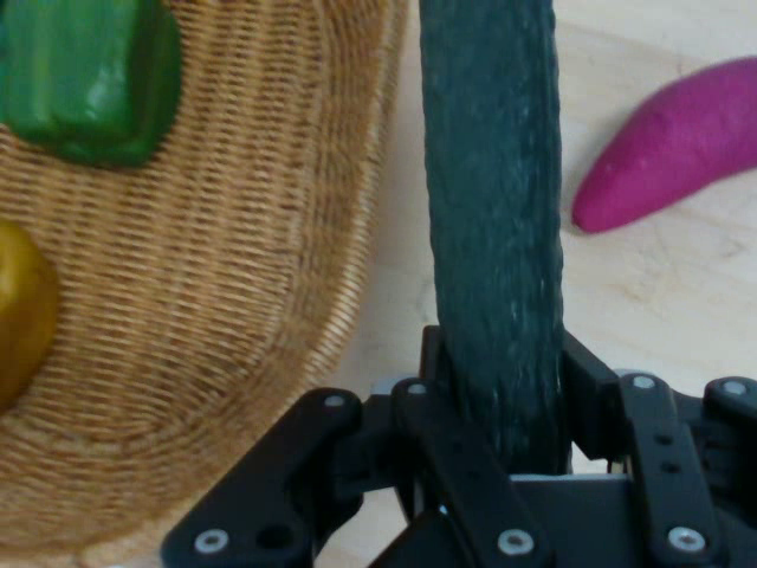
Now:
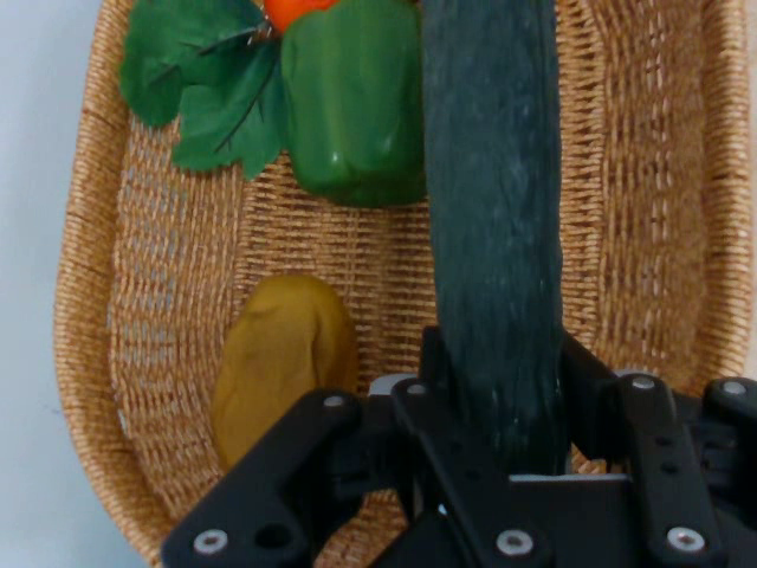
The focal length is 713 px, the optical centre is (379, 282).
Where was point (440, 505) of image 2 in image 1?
on the gripper
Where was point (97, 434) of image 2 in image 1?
out of view
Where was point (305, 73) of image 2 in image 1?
[23, 23]
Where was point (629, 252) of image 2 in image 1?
[322, 236]
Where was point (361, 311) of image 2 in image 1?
[72, 266]
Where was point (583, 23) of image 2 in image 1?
[317, 27]
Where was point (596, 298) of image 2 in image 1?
[290, 275]
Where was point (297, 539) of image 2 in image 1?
on the gripper
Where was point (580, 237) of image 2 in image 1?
[285, 219]
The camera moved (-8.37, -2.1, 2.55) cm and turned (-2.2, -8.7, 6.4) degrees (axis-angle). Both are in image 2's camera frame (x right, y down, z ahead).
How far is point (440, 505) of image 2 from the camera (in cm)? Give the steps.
In image 1: it moves with the camera, so can't triangulate
Depth by eye ≈ 11.1 cm
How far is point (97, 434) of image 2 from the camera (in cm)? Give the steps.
In image 1: out of view, so can't triangulate
Depth by eye ≈ 28.8 cm
